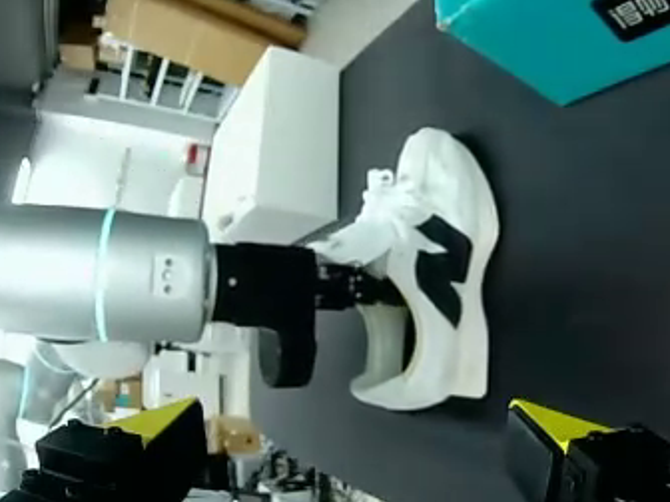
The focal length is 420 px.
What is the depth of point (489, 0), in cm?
22.5
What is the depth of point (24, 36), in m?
3.039
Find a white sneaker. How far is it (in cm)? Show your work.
Pixel: (423, 232)
Opposite edges: (389, 172), (450, 394)
Span in pixels = sqrt((450 - 389)**2 + (394 - 172)**2) = 230 px
Physical span ~ 22.7 cm
Depth = focal length * physical span / span in pixels = 420 * 22.7 / 230 = 41.5 cm
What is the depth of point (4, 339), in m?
3.322
